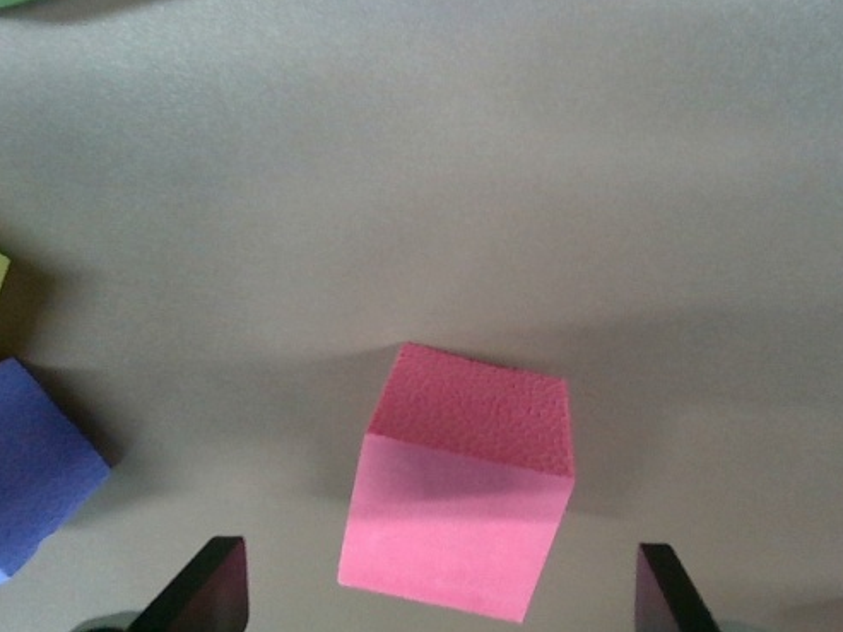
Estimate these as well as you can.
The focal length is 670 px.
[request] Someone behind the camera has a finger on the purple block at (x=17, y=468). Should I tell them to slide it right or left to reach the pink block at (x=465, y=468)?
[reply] right
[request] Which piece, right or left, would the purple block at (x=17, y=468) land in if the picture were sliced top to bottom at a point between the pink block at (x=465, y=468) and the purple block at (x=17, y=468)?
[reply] left
